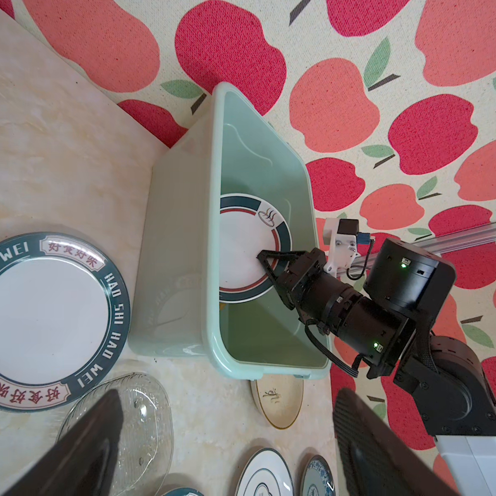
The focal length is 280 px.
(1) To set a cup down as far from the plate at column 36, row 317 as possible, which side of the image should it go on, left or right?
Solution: right
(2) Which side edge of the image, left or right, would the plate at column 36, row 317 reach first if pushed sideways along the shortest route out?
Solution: left
